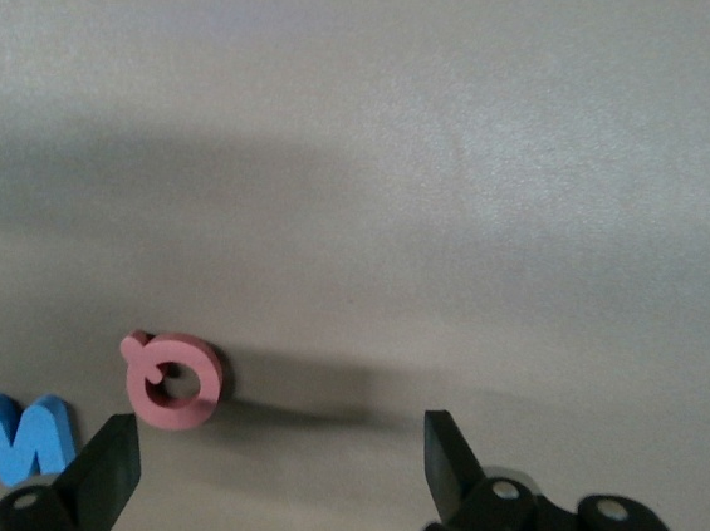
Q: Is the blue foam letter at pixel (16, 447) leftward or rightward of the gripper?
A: Left
